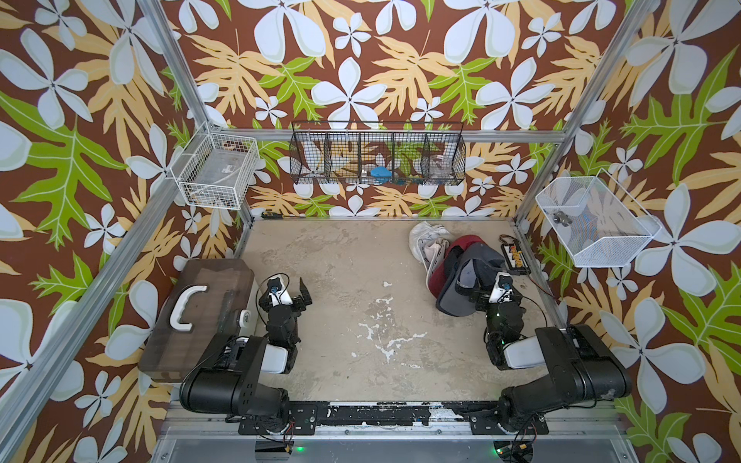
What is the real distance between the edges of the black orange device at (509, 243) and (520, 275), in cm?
13.5
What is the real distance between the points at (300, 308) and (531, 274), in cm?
84.0
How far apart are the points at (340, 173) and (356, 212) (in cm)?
21.1
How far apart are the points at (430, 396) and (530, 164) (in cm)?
89.4
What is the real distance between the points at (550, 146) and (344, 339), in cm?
97.9
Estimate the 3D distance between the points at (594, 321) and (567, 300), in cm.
14.0
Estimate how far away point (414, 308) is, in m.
0.980
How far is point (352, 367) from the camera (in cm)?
84.9
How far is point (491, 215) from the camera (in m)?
1.274
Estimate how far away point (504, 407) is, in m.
0.672
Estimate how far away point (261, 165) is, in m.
1.072
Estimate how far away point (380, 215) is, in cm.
127.2
